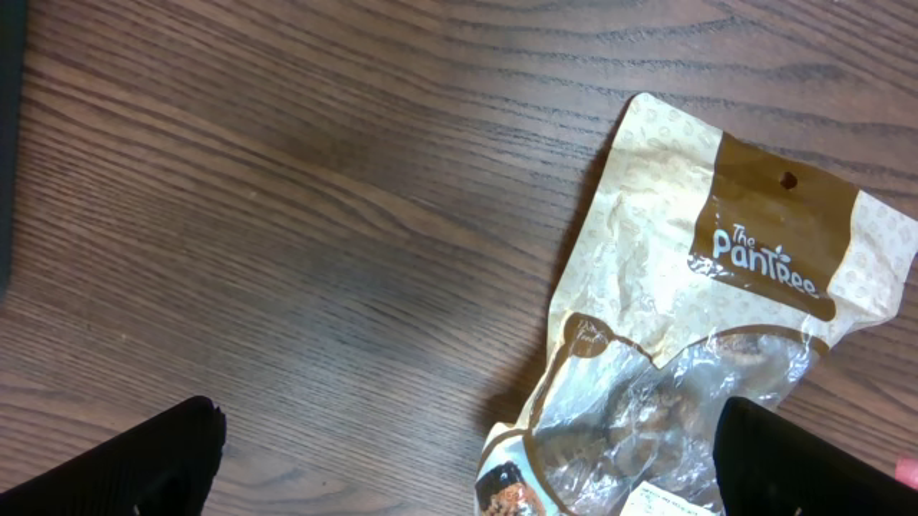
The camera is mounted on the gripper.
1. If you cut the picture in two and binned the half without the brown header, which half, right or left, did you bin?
left
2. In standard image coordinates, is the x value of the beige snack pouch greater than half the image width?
yes
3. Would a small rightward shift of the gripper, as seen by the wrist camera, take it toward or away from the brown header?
toward
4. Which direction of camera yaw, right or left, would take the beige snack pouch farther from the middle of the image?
left
